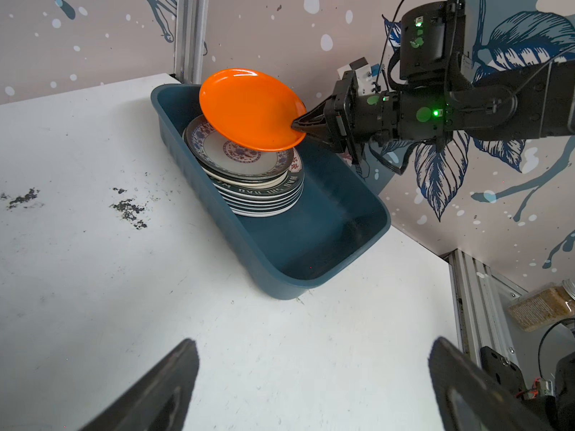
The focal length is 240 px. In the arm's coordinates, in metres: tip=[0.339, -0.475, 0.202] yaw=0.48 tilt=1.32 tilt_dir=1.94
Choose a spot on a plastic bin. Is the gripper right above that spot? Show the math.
Plastic bin: at (317, 239)
Going straight down, the gripper lands at: (227, 429)
Offset right in the picture ≈ 0.085 m
Offset up in the picture ≈ 0.222 m
Picture right, in the arm's axes = (cos(yaw), sin(yaw)) = (cos(0.48), sin(0.48)) = (0.887, 0.462)
Picture up, in the arm's axes = (-sin(yaw), cos(yaw)) = (-0.462, 0.887)
Move = offset right · picture right + offset up · picture up = 0.085 · (0.887, 0.462) + 0.222 · (-0.462, 0.887) = (-0.027, 0.236) m
Goal = tip + move = (0.339, -0.475) + (-0.027, 0.236) = (0.312, -0.239) m
Distance to move = √((-0.027)² + 0.236²) = 0.238 m
Lined up (within 0.02 m)? 0.238 ≥ 0.02, so no
